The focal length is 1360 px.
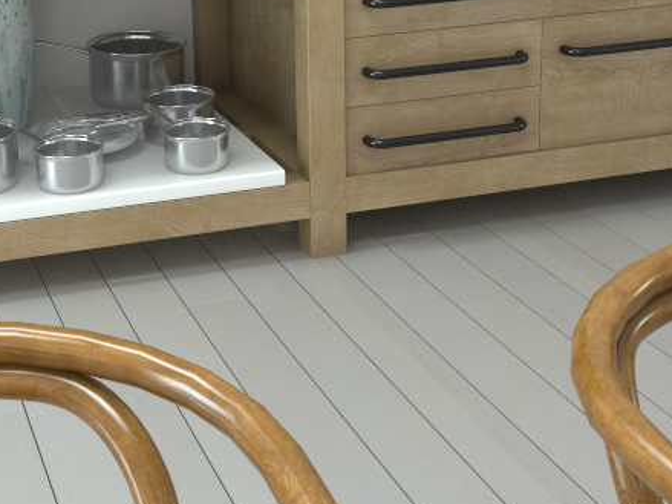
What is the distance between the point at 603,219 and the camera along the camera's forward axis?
3.33m

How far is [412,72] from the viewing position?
9.80 feet

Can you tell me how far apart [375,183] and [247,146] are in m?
0.32

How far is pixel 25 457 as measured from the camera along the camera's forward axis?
228 centimetres

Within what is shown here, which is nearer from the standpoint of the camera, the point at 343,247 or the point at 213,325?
the point at 213,325

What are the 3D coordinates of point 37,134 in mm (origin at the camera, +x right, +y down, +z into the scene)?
(-694, -271, 3107)

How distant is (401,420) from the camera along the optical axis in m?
2.41

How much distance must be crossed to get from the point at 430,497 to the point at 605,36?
1.42 metres

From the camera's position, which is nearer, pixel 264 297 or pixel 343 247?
pixel 264 297

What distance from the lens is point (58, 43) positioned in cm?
351

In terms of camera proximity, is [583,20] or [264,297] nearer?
[264,297]

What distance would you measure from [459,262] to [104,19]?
50.5 inches

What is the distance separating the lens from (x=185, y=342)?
2697 millimetres

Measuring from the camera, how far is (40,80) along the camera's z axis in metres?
3.68

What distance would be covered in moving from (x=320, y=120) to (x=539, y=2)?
1.89 feet

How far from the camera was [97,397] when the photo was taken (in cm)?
102

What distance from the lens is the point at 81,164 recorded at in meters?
2.84

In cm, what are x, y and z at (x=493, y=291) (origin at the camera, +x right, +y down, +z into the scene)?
(33, 8, 293)

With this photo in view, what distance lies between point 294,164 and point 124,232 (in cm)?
46

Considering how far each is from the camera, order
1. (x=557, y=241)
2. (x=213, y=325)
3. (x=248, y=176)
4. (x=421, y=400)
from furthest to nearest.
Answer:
(x=557, y=241) → (x=248, y=176) → (x=213, y=325) → (x=421, y=400)

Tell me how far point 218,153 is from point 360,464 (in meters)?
0.94

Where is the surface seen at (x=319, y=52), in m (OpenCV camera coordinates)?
(-0.04, -0.43, 2.94)

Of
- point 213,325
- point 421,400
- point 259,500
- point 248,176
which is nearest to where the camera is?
point 259,500
